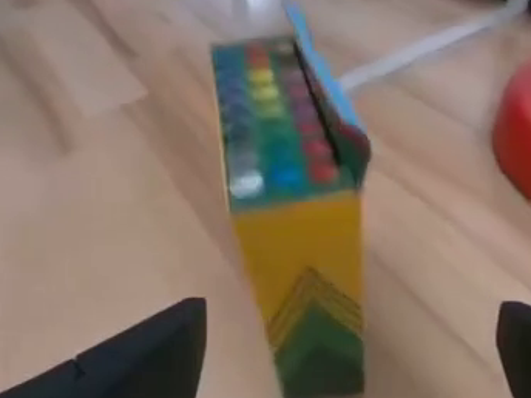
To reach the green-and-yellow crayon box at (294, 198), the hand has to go left.
